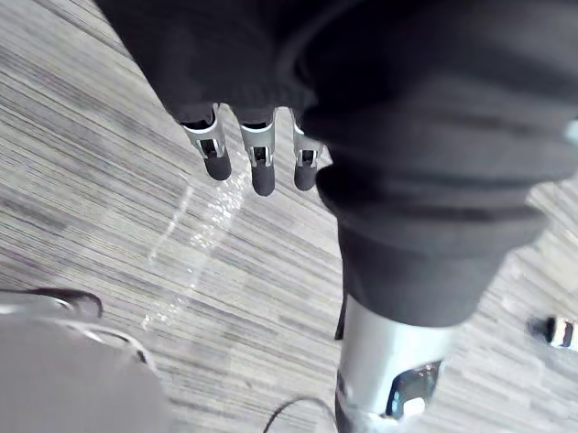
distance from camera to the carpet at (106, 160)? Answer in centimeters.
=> 45.0
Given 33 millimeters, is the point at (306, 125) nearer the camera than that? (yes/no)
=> no
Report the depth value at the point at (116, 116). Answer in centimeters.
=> 45.8
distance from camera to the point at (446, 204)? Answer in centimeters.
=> 5.9
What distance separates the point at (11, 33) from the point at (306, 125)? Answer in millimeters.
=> 597
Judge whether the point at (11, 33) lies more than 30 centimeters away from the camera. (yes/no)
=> yes
